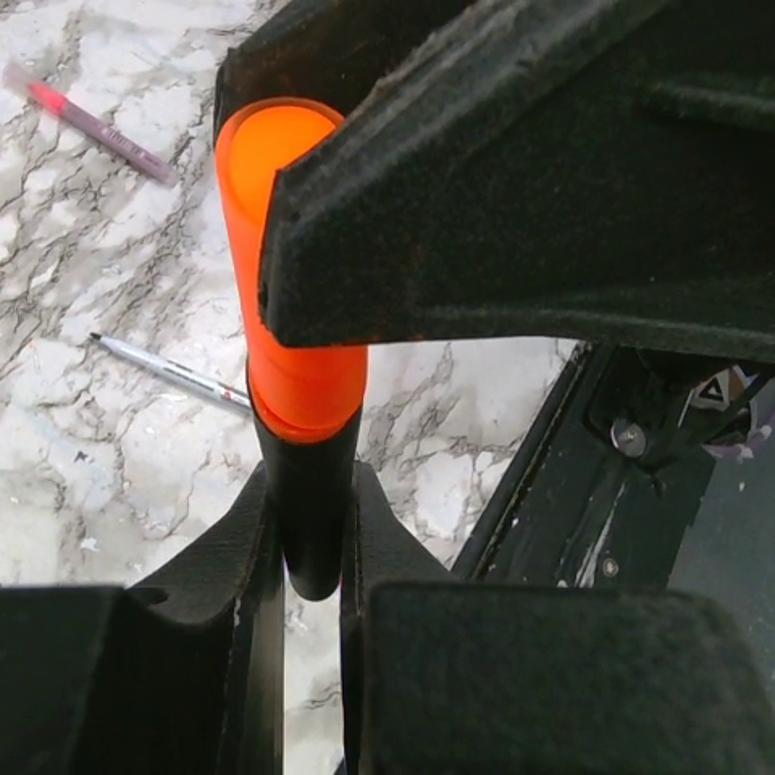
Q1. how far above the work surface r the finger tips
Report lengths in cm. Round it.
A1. The fingertips are 22 cm off the work surface.

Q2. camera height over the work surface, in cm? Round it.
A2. The camera is 36 cm above the work surface.

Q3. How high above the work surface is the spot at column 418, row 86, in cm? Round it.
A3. Relative to the work surface, the height of the spot at column 418, row 86 is 33 cm.

